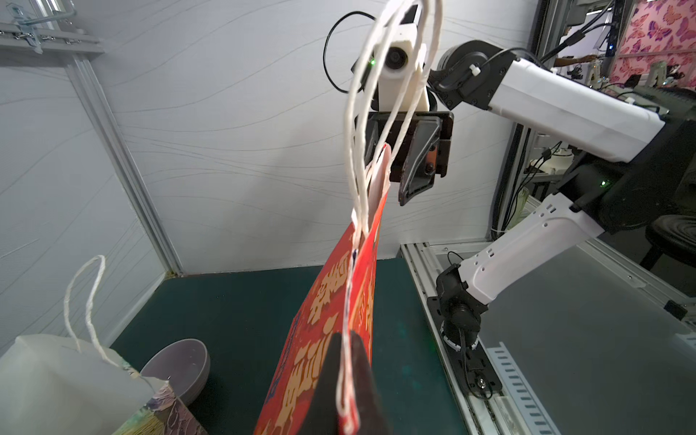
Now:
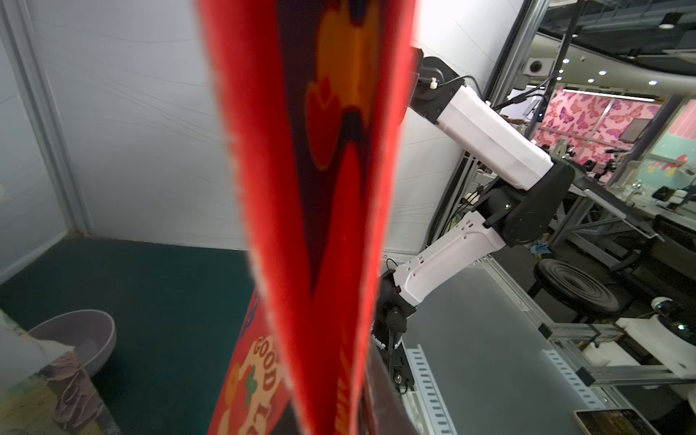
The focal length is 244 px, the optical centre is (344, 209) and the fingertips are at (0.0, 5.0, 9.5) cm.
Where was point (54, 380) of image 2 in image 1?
[158, 410]
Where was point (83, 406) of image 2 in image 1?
[185, 429]
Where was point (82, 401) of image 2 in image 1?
[183, 425]
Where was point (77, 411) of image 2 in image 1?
[181, 434]
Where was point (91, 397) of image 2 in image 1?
[189, 421]
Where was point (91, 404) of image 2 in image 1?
[191, 427]
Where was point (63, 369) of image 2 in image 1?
[164, 401]
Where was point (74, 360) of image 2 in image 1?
[170, 392]
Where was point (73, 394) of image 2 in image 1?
[175, 420]
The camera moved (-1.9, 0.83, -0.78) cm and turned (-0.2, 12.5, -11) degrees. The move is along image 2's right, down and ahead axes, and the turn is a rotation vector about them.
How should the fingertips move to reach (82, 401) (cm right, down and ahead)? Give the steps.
In image 1: (183, 425)
Lens distortion: small, but non-square pixels can throw off triangulation
Depth ≈ 19.2 cm
Right of the camera ≈ -20.7 cm
Down from the camera ≈ 14.2 cm
Offset = (right, down, depth) - fingertips = (-20.7, 14.2, 19.2) - (0.0, 5.0, 9.5) = (-20.7, 9.2, 9.7) cm
Would closing now pinch that exact spot? no
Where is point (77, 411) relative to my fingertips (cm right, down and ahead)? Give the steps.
In image 1: (181, 434)
Lens distortion: small, but non-square pixels can throw off triangulation
Depth ≈ 19.2 cm
Right of the camera ≈ -21.1 cm
Down from the camera ≈ 15.0 cm
Offset = (right, down, depth) - fingertips = (-21.1, 15.0, 19.2) - (0.0, 5.0, 9.5) = (-21.1, 10.0, 9.7) cm
Would closing now pinch that exact spot? no
